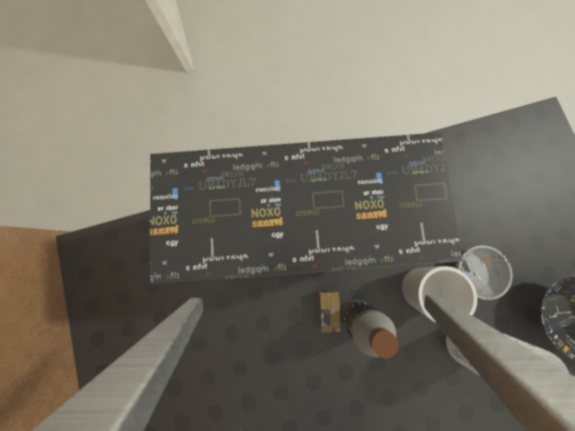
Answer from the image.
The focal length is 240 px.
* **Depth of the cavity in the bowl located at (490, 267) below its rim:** 0.7 in
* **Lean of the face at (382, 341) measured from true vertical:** 90°
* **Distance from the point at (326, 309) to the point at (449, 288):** 7.6 in
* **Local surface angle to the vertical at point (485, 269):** 90°
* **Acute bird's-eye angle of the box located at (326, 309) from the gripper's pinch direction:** 89°
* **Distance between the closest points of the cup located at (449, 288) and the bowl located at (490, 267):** 0.6 in
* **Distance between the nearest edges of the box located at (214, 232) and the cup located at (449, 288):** 2.0 in
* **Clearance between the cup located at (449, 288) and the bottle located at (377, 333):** 1.9 in
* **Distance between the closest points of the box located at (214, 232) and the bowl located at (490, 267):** 4.8 in
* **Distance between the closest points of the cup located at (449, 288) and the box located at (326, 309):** 4.1 in
